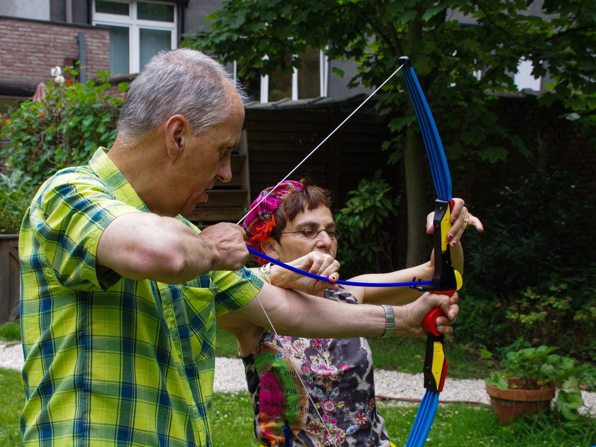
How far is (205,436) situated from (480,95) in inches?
173

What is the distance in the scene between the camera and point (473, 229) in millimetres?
6449

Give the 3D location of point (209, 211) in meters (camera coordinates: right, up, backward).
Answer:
(-1.09, 0.14, -6.50)

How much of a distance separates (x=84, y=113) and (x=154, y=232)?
6.51 meters

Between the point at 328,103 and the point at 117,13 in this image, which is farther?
the point at 117,13

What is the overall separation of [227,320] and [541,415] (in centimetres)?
259

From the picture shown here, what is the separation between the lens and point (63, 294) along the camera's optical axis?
113 centimetres

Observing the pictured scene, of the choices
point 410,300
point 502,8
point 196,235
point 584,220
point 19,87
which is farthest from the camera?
point 19,87

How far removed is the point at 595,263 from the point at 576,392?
3.00 meters

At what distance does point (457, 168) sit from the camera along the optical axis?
637 centimetres

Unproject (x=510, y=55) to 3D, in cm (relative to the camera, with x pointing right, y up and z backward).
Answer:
(182, 144, -454)

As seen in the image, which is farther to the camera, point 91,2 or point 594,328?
point 91,2

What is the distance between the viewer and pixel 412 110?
4.99m

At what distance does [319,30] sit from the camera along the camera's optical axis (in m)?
4.99

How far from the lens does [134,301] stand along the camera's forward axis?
1.20 metres

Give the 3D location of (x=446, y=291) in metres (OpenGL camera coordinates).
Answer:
(0.47, -0.21, -1.67)

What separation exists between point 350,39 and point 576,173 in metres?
4.30

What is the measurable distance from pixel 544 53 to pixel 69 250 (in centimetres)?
453

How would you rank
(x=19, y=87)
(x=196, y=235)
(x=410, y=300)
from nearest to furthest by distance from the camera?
(x=196, y=235), (x=410, y=300), (x=19, y=87)

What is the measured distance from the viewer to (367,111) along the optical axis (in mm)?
7684

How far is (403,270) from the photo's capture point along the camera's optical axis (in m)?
2.07

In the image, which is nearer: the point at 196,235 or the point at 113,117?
the point at 196,235

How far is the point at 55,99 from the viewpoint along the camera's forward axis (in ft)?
23.6
